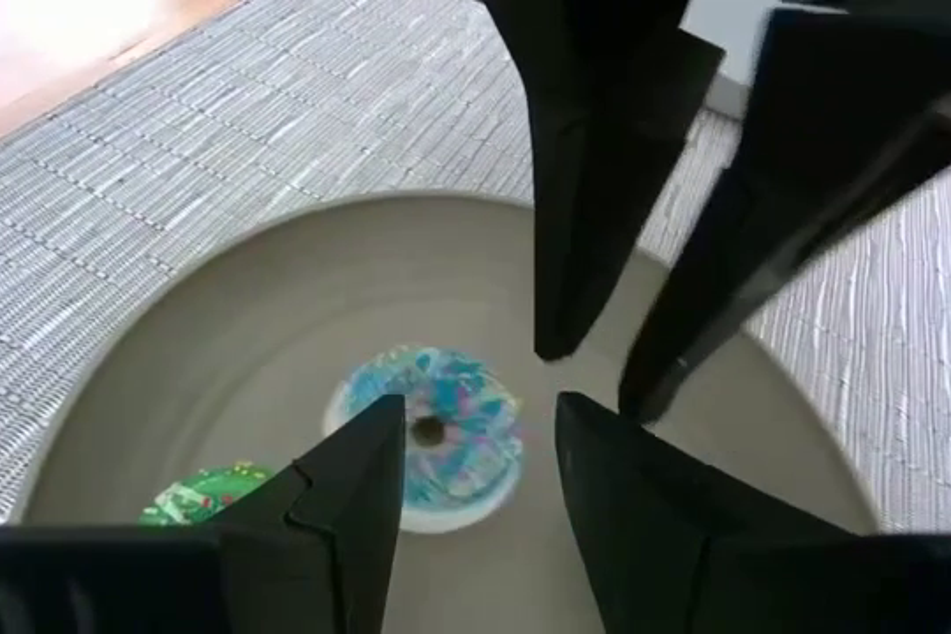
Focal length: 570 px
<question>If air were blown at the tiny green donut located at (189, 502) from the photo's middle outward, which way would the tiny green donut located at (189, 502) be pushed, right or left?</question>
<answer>Left</answer>
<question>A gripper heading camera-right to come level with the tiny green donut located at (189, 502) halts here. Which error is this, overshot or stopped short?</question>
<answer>Overshot</answer>
